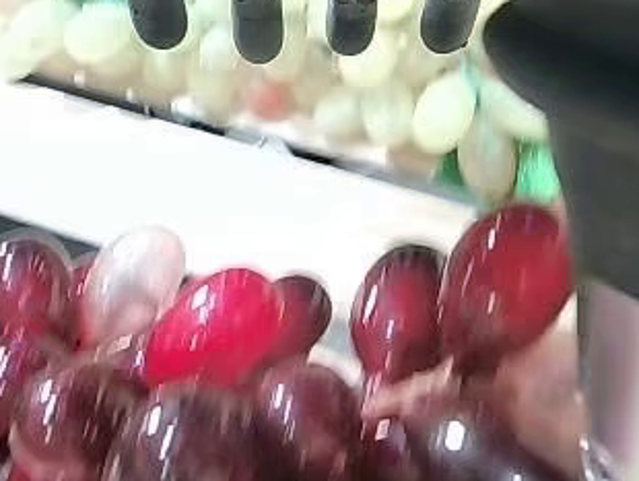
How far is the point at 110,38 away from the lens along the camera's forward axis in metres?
0.268

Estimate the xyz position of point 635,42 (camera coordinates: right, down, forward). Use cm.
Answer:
(2.5, -1.6, 5.1)

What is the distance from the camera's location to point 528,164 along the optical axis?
233mm

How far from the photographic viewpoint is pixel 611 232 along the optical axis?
0.065 m

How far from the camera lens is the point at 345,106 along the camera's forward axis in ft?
0.831

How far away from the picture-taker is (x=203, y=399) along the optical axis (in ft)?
0.369

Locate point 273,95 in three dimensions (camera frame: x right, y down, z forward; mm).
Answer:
(-19, -58, 256)

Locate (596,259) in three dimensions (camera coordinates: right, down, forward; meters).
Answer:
(0.029, 0.002, 0.069)

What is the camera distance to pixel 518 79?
6.1 cm

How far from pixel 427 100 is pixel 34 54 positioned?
16.6cm

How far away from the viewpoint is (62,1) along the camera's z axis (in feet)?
0.935

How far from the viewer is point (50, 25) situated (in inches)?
10.92

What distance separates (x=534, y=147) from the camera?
0.234 metres
